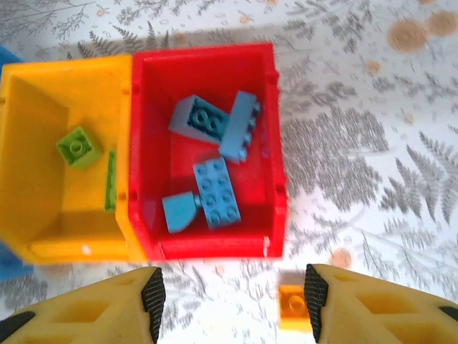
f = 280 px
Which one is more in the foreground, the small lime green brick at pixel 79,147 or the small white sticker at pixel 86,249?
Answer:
small white sticker
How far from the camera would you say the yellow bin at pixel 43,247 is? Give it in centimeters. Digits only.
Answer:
25.0
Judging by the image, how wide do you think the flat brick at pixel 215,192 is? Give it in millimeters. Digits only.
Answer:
32
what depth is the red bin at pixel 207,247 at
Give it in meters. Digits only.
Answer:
0.240
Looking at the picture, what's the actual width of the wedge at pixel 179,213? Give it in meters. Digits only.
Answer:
0.029
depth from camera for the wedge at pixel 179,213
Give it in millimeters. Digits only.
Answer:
254
